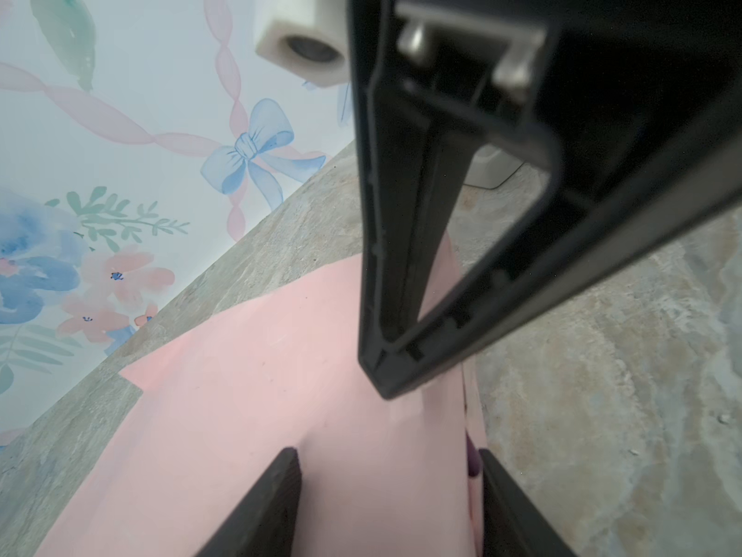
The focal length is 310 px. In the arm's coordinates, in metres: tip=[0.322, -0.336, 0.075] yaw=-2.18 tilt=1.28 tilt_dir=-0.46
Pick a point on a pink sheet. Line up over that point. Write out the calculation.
Pink sheet: pixel (258, 384)
Where the gripper would land: (390, 459)
Offset right in the picture ≈ -0.051 m
Offset up in the picture ≈ 0.029 m
Picture right, in the arm's axes = (cos(yaw), sin(yaw)) = (cos(-2.18), sin(-2.18)) = (-0.572, -0.820)
Picture up, in the arm's axes = (-sin(yaw), cos(yaw)) = (0.820, -0.572)
Move = offset right · picture right + offset up · picture up = -0.051 · (-0.572, -0.820) + 0.029 · (0.820, -0.572) = (0.053, 0.025) m
New position = tip + move = (0.322, -0.336) + (0.053, 0.025) = (0.375, -0.311) m
Length of the move = √(0.053² + 0.025²) = 0.059 m
Already lined up (within 0.02 m)? 0.059 ≥ 0.02, so no
